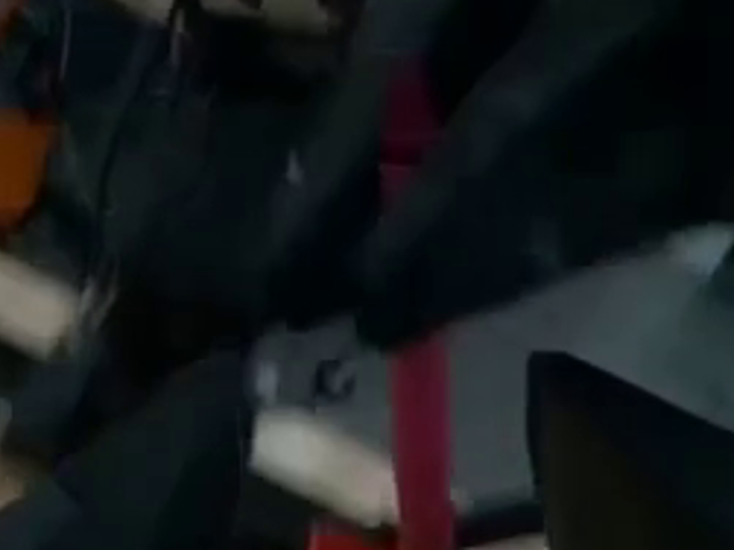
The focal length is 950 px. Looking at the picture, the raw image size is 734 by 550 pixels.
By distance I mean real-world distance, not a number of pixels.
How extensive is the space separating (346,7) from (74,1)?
2564 millimetres

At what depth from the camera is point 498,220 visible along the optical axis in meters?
0.118

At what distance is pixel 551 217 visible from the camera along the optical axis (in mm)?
125

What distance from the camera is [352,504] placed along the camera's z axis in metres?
0.617

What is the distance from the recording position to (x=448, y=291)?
0.378 feet

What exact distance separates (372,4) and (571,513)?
0.257 feet

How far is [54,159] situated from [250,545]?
2067 mm

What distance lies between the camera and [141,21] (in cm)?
255.3

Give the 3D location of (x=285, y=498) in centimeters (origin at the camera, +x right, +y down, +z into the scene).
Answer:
(-5.0, 13.3, 56.9)

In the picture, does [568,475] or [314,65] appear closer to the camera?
[568,475]

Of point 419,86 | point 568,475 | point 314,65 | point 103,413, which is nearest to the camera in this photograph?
point 568,475

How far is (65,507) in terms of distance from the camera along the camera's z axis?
67 millimetres

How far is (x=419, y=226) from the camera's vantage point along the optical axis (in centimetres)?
11.0

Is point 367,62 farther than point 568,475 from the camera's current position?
Yes

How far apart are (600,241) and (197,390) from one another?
0.067 m

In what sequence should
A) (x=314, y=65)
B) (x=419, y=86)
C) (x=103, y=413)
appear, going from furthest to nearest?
(x=103, y=413) → (x=314, y=65) → (x=419, y=86)

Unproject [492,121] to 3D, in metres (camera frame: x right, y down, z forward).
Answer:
(0.015, -0.019, 0.115)

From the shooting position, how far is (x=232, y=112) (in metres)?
0.211

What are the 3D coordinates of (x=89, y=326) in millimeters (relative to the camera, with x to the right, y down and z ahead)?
(-175, 32, 587)

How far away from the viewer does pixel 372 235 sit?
0.367 feet

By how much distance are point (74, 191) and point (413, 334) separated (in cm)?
248.6

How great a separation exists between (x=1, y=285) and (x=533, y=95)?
60.1 centimetres

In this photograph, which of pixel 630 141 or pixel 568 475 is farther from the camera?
pixel 630 141
